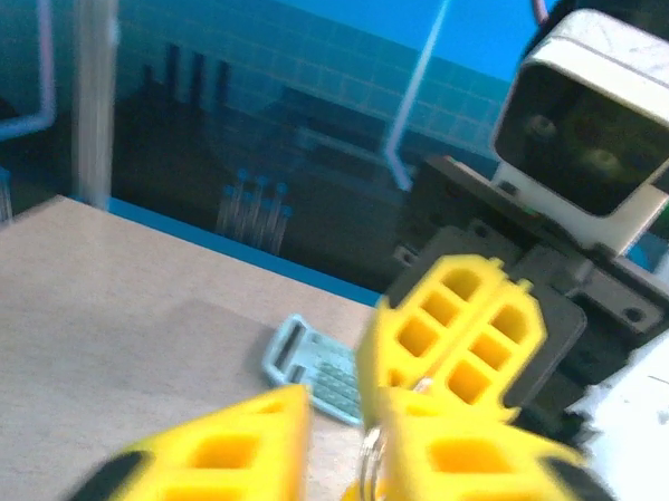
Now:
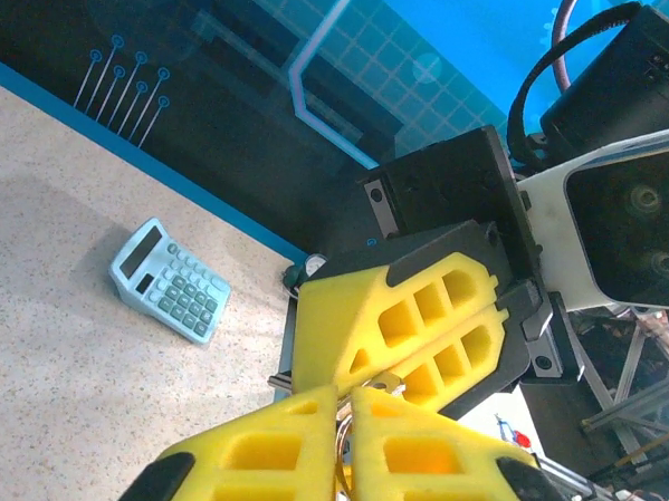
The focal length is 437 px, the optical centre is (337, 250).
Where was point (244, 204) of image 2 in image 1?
[373, 283]
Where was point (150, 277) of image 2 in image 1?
[301, 368]
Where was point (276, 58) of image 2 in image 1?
[370, 145]
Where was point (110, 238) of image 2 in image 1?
[261, 339]
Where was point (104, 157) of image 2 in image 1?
[247, 270]
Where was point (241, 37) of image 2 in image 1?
[337, 137]
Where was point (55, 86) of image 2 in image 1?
[203, 223]
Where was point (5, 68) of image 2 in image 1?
[168, 220]
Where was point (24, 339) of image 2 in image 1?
hidden
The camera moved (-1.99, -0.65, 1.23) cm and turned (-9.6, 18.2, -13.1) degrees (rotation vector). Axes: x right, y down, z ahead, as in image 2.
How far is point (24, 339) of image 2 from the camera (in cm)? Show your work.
In image 1: hidden, so can't triangulate
Depth by eye ~ 40.4 cm
